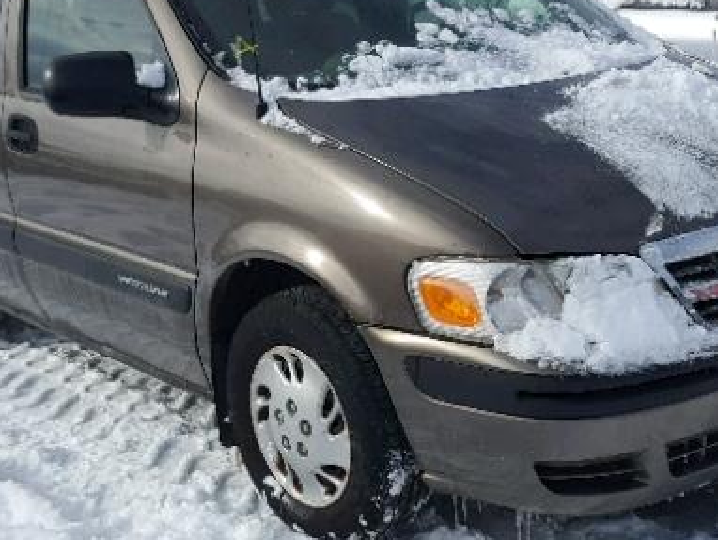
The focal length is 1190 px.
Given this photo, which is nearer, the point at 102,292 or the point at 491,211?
the point at 491,211

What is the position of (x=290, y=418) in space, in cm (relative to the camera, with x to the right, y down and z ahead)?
(-19, 40, 320)

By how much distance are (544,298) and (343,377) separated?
57 cm

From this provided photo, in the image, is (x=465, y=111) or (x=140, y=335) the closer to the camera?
(x=465, y=111)

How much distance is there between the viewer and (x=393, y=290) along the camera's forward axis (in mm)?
2805

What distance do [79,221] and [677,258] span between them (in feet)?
6.39

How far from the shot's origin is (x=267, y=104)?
10.4ft

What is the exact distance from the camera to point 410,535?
3.30 meters

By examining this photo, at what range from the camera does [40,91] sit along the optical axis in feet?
13.0

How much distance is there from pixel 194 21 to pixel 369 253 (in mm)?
1030

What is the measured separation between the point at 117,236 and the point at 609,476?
169 cm

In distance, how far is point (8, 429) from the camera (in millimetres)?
4149

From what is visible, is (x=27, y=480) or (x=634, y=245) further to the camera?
(x=27, y=480)

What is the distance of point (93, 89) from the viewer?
3.27 metres

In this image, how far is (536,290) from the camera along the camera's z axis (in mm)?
2693

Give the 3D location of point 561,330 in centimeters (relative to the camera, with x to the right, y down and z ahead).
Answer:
(45, 13, 263)

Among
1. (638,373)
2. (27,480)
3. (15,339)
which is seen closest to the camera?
(638,373)

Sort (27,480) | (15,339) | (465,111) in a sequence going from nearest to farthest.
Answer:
(465,111) < (27,480) < (15,339)

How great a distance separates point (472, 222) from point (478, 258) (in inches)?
3.5

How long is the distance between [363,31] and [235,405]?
1.17m

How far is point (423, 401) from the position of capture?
2.82 meters

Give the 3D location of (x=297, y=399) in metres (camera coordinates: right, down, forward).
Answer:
(-0.16, 0.35, 3.16)

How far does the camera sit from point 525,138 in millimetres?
3014
